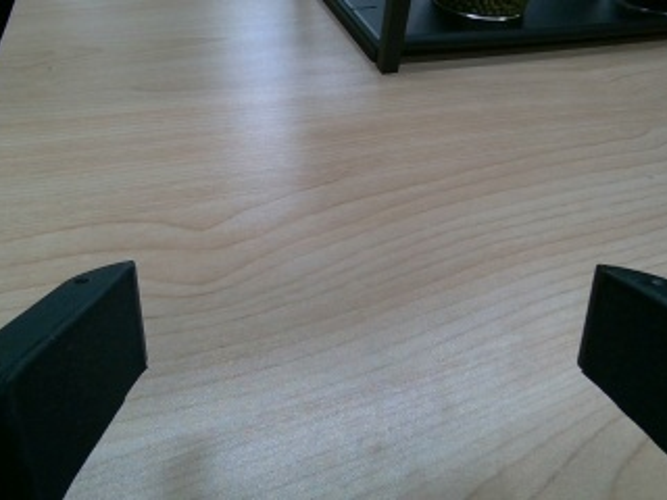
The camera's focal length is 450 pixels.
(1) Camera distance of the spot at pixel (x=11, y=459)? A rough figure will do.
Solution: 0.06 m.
(2) What's the distance between the spot at pixel (x=299, y=61) and the spot at pixel (x=57, y=407)? A rough figure will do.
Solution: 0.24 m.
(3) From the spot at pixel (x=522, y=126), how far is the spot at pixel (x=71, y=182)? A rough figure will do.
Solution: 0.21 m.
